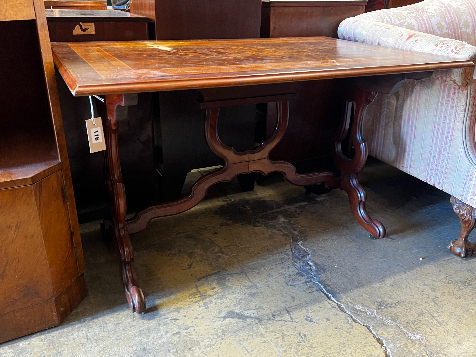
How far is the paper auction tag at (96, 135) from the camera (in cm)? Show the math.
Endpoints: (94, 118), (99, 151)
Physical size ≈ 10.9 cm
Size in pixels = √((99 − 94)² + (151 − 118)²) = 33 px
Focal length ≈ 420 px
Depth = focal length × physical size / size in pixels = 420 × 10.9 / 33 = 138.7 cm
